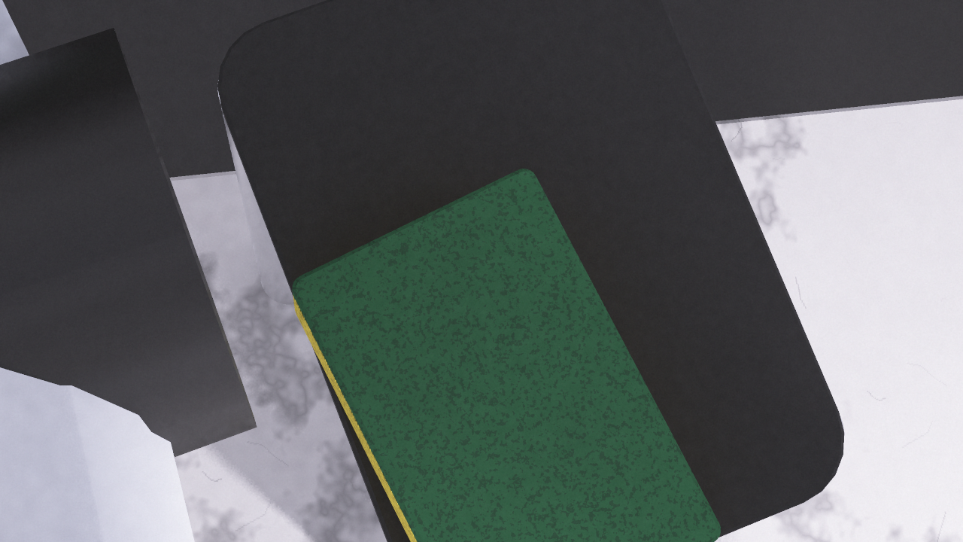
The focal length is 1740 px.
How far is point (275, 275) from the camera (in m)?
0.66
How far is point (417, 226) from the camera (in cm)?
41.7
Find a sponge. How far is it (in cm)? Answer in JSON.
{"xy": [497, 382], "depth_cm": 41.2}
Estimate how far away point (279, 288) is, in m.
0.69
